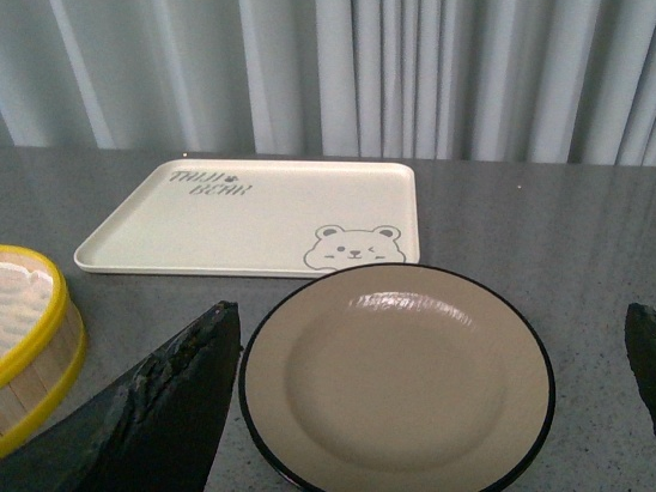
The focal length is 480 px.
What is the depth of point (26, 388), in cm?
33.2
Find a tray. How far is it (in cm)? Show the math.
Position in the image: (204, 216)
Edge pixels: (110, 216), (416, 221)
Size in pixels = √((416 − 110)² + (221 − 216)²) = 306 px
Physical size ≈ 37.9 cm
Distance from the camera = focal length × physical size ÷ size in pixels = 480 × 37.9 ÷ 306 = 59.5 cm
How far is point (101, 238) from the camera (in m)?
0.552
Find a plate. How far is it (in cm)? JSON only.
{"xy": [392, 377], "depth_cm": 37.0}
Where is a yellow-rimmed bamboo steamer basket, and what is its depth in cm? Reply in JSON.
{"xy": [41, 323], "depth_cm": 34.9}
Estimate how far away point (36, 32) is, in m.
0.710
